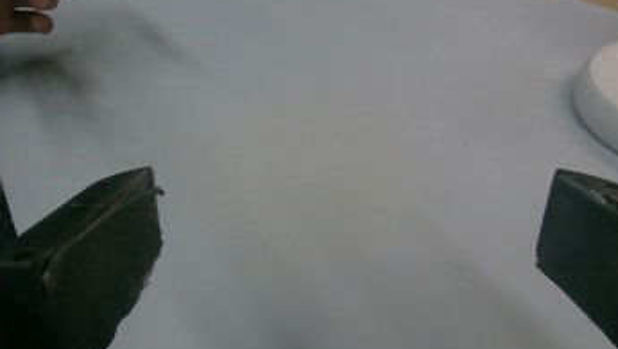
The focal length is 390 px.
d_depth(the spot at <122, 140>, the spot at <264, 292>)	3.2 inches
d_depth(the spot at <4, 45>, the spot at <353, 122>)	4.2 inches
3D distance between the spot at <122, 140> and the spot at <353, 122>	6.6 inches
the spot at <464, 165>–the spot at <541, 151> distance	2.1 inches
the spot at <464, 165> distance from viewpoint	9.7 inches
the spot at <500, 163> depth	9.6 inches
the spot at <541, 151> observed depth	9.8 inches
